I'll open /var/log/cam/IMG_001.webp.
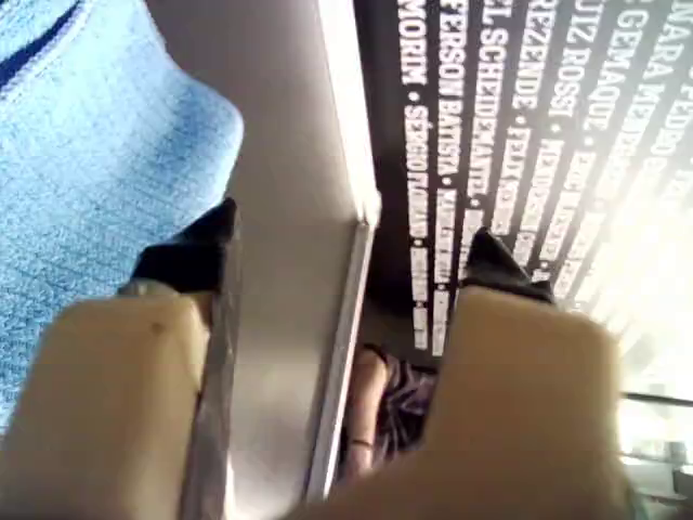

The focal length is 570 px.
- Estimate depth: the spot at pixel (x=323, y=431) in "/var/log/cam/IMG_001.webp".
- ~595 millimeters
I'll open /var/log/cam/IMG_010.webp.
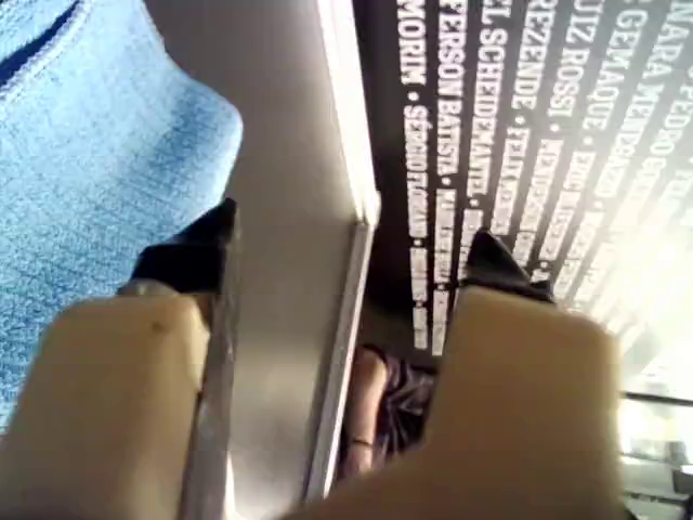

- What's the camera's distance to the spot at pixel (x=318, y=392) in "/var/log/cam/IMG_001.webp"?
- ~611 millimeters
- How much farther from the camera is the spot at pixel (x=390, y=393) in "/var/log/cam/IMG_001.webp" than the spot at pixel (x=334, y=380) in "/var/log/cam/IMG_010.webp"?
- 448 millimeters
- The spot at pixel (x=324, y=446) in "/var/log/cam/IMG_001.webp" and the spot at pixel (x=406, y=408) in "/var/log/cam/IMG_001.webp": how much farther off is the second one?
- ~477 millimeters
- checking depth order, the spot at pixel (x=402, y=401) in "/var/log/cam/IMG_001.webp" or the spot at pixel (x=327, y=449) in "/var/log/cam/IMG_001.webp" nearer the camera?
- the spot at pixel (x=327, y=449) in "/var/log/cam/IMG_001.webp"
